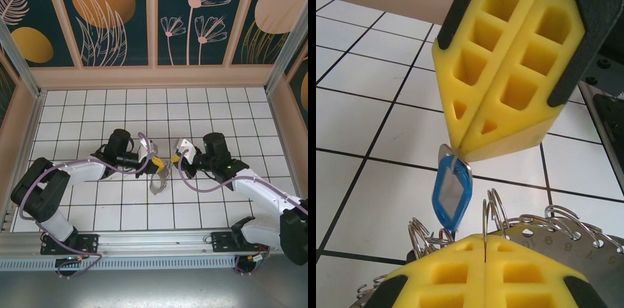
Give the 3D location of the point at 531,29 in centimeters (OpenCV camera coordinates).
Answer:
(2.0, -4.1, 8.2)

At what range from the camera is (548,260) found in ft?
0.236

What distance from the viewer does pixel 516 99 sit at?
3.61 inches

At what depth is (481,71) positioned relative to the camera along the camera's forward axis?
0.296 feet

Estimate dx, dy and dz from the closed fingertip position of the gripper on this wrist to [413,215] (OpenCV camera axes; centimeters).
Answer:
(-5.7, 2.1, 14.0)

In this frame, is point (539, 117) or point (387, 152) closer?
point (539, 117)

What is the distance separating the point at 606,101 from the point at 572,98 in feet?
0.198

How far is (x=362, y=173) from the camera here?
254 millimetres

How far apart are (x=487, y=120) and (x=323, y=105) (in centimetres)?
29.0

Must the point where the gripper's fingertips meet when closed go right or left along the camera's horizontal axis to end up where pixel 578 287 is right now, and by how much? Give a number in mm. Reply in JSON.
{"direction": "right", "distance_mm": 20}

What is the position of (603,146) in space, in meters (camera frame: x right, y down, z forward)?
(0.195, -0.011, 0.359)

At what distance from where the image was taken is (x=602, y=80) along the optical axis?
13.0 cm

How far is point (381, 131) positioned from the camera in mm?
297

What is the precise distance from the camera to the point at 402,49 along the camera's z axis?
17.23 inches

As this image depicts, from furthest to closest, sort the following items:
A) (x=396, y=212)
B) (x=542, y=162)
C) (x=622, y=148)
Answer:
(x=622, y=148) > (x=542, y=162) > (x=396, y=212)

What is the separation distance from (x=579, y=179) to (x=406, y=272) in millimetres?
279

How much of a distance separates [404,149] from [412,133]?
0.029m

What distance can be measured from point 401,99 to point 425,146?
92 mm

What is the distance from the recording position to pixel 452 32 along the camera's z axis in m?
0.088

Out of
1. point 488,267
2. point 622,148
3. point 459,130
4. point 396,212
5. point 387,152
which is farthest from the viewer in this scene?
point 622,148

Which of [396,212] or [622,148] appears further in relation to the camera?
[622,148]

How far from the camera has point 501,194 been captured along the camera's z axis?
0.875 ft

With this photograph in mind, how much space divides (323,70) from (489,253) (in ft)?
1.239

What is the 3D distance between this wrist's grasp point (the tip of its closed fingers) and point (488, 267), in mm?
25

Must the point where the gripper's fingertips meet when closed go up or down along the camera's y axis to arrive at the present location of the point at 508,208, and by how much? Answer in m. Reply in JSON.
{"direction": "down", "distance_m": 0.021}

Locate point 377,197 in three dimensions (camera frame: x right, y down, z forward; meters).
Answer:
(-0.086, 0.040, 0.239)

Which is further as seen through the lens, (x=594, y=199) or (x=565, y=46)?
(x=594, y=199)
